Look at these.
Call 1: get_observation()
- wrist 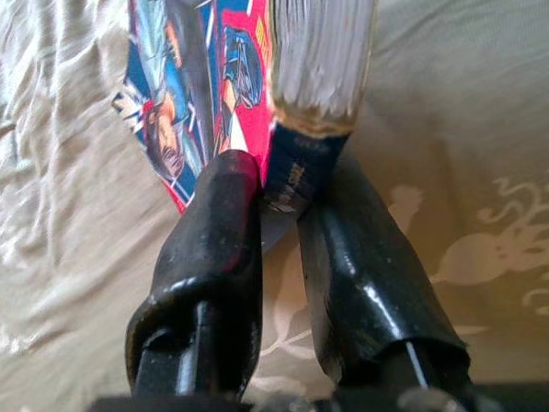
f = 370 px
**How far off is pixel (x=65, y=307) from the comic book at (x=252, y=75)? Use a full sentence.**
The distance separating the comic book at (x=252, y=75) and pixel (x=65, y=307) is roughly 25.8 cm.

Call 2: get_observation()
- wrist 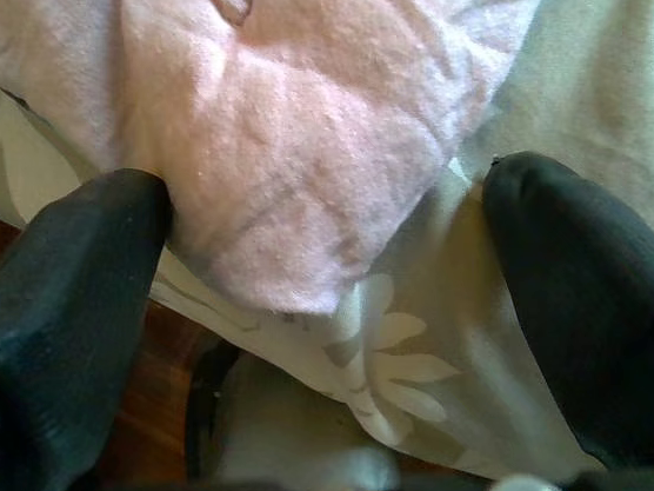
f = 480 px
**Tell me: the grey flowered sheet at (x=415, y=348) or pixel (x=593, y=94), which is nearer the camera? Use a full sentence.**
For the grey flowered sheet at (x=415, y=348) versus pixel (x=593, y=94), closer to the camera is pixel (x=593, y=94).

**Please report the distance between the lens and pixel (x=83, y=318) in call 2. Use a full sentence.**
The camera sees pixel (x=83, y=318) in call 2 at a depth of 6.2 cm.

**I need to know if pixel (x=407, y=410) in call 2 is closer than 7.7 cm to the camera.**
no

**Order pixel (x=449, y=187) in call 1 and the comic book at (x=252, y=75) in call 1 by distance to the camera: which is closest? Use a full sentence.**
Looking at pixel (x=449, y=187) in call 1 and the comic book at (x=252, y=75) in call 1, the camera sits closer to the comic book at (x=252, y=75) in call 1.

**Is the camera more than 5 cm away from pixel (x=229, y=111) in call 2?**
yes

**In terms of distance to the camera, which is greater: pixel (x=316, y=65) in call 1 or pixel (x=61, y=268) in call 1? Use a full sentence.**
Of pixel (x=316, y=65) in call 1 and pixel (x=61, y=268) in call 1, the one farther from the camera is pixel (x=61, y=268) in call 1.

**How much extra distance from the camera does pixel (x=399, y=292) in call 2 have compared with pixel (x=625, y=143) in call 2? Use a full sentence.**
Relative to pixel (x=625, y=143) in call 2, pixel (x=399, y=292) in call 2 is further back by 2.8 cm.

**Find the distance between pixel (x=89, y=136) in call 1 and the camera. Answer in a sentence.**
The camera's distance to pixel (x=89, y=136) in call 1 comes out to 25.8 cm.

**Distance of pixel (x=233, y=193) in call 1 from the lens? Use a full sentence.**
The camera sees pixel (x=233, y=193) in call 1 at a depth of 6.8 cm.

